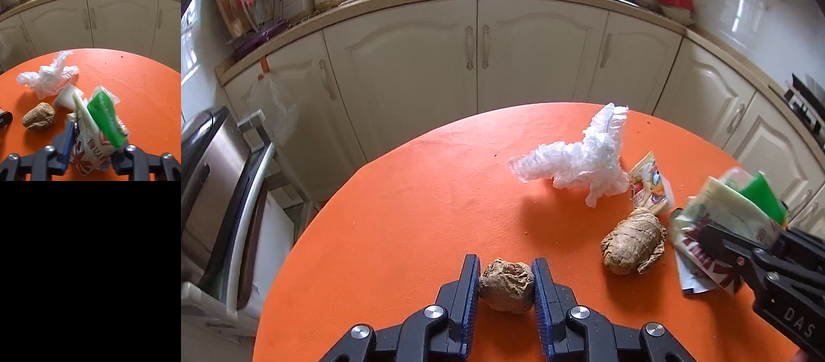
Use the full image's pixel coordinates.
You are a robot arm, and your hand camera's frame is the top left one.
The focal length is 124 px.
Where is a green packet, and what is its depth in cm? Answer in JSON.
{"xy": [105, 119], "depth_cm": 7.8}
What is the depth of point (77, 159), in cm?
9.4
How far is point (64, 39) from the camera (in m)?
0.764
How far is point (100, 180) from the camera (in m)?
0.105
